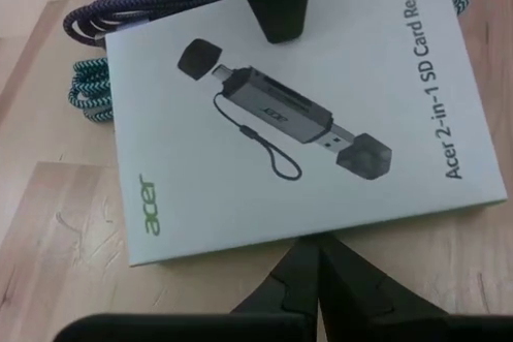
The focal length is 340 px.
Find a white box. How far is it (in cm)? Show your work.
Position in the image: (374, 63)
Endpoints: (117, 143), (473, 81)
Size in the image = sqrt((473 - 117)^2 + (143 - 81)^2) = 361 px
Real size: about 11.2 cm
Distance = focal length * real size / size in the image = 340 * 11.2 / 361 = 10.5 cm
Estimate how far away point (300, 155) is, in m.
0.100
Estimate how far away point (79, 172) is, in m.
0.146
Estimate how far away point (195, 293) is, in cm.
11.5
